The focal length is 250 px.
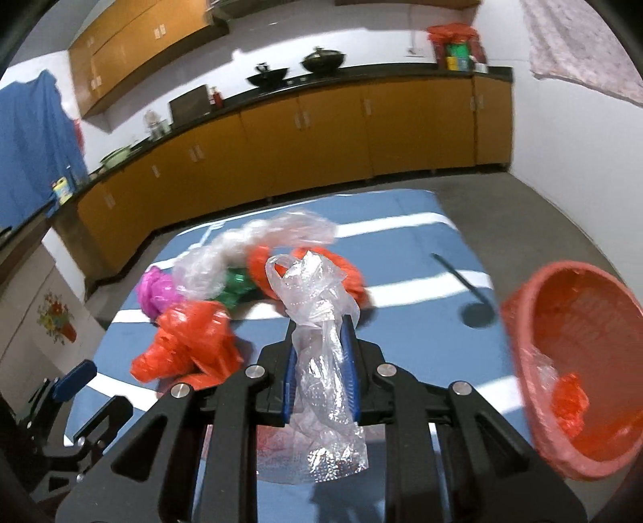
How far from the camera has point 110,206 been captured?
4.404 feet

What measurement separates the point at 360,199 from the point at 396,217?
0.090m

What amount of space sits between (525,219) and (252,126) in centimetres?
169.8

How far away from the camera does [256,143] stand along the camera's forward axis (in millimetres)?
1406

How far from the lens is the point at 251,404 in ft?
0.209

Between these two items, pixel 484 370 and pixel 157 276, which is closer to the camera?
pixel 484 370

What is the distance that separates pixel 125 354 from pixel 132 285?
1500mm

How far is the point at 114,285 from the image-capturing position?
1.408m

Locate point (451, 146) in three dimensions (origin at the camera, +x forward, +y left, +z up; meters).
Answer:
(1.373, -0.880, 0.775)

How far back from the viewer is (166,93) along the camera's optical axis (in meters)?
1.512

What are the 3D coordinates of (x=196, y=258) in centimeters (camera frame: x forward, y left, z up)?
(23.9, 13.1, 0.4)

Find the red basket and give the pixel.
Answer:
(571, 362)

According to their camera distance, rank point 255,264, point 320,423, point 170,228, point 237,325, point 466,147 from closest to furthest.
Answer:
point 320,423, point 255,264, point 237,325, point 466,147, point 170,228

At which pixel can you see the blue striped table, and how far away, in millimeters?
(414,322), 213 millimeters

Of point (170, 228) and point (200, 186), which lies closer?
point (200, 186)

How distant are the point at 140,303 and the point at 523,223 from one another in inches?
60.42

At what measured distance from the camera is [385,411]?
0.063 metres

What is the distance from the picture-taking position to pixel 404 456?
0.042 metres

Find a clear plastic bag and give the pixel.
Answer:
(318, 322)

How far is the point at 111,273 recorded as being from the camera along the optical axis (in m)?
1.400
